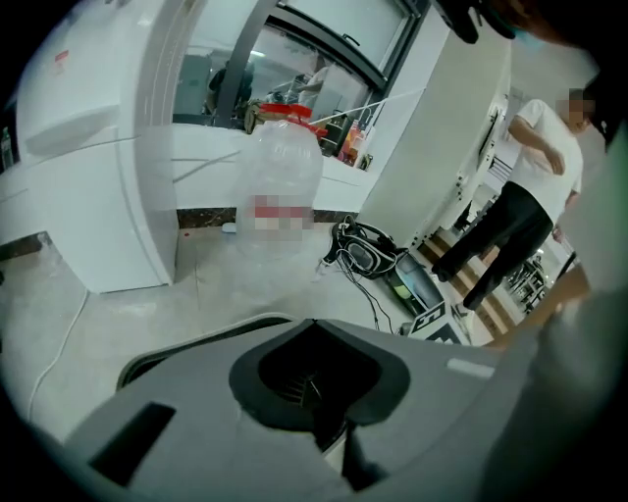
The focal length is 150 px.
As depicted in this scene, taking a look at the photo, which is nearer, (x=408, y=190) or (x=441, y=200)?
(x=441, y=200)

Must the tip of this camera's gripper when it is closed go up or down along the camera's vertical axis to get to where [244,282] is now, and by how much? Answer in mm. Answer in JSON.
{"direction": "down", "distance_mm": 65}

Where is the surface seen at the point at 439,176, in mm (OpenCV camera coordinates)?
(687, -392, 633)

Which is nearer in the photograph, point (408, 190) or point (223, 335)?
point (223, 335)

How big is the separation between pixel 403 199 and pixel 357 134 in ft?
1.61

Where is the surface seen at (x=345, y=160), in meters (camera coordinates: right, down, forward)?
(0.188, -0.540, 0.829)

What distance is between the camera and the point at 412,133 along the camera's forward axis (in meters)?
0.68

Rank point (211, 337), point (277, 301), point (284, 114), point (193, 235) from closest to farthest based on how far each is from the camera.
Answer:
1. point (211, 337)
2. point (284, 114)
3. point (277, 301)
4. point (193, 235)

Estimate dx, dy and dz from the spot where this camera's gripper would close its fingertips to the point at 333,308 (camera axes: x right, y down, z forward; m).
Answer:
(0.055, 0.166, 0.392)

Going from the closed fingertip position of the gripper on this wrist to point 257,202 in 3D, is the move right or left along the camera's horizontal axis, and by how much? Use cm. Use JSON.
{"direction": "left", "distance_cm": 17.1}

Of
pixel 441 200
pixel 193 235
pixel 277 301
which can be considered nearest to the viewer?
pixel 277 301

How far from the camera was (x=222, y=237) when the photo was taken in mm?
551

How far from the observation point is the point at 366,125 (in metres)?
0.72

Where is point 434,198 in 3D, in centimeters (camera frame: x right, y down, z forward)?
(67.1, -27.5, 68.1)

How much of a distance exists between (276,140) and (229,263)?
421mm

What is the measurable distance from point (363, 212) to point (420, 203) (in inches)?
16.09

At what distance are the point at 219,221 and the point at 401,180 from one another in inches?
40.73

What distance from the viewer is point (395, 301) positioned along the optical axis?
0.63 m

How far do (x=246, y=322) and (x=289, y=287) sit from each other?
33.2cm

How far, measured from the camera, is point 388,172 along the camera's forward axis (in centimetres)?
86.4

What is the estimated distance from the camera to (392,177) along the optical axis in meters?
0.85

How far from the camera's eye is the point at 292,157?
34.7 cm

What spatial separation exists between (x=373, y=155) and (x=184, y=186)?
1034mm

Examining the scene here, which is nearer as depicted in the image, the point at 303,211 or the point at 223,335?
the point at 223,335

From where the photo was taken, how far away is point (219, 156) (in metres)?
0.42

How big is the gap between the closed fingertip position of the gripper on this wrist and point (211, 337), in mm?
157

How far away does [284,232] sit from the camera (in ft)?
1.59
